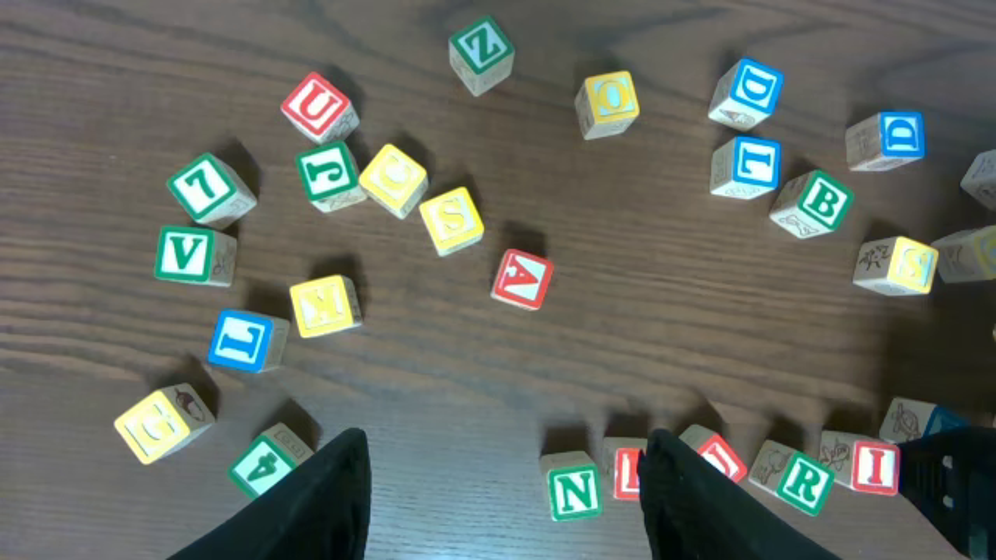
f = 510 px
- Tell me how far the end effector's fingertips are from the red-rimmed cube at x=316, y=108. (Unit: mm) Answer in a sentence.
- Measured at the fingertips, my distance to the red-rimmed cube at x=316, y=108 is 263 mm.
- What's the left-right separation from the fingertips to the block at x=164, y=422? (Unit: mm) Answer in a sentence.
- Taken left-right from the claw, the block at x=164, y=422 is located 184 mm left.
- How far to go forward till I'm level with the block at x=164, y=422? (Unit: mm) Answer in a sentence.
- Along where the gripper points, the separation between its tips and the block at x=164, y=422 is 140 mm.
